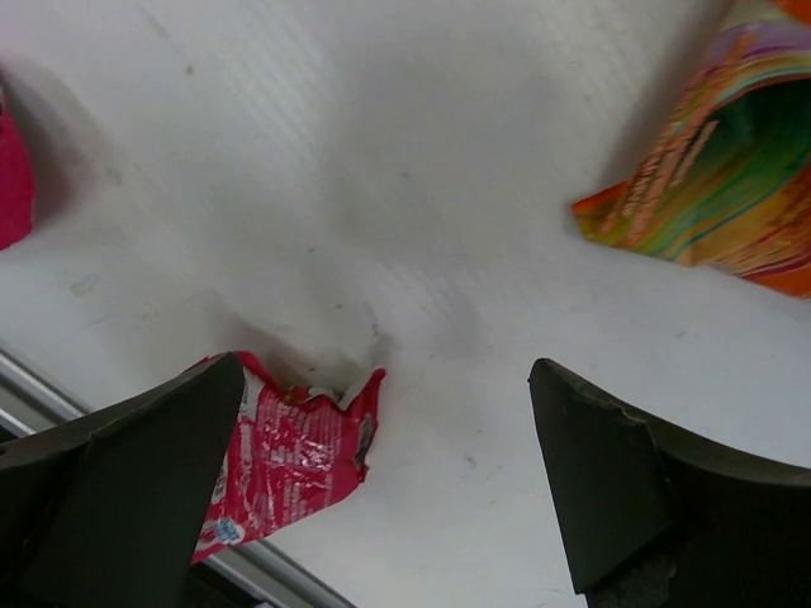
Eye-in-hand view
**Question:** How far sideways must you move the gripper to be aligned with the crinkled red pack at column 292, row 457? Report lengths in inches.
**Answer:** left 1.4

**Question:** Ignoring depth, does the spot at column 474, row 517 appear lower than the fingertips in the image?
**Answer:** yes

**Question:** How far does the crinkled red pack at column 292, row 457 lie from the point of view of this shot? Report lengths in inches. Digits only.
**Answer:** 7.3

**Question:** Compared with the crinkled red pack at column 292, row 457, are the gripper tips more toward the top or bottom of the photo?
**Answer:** top

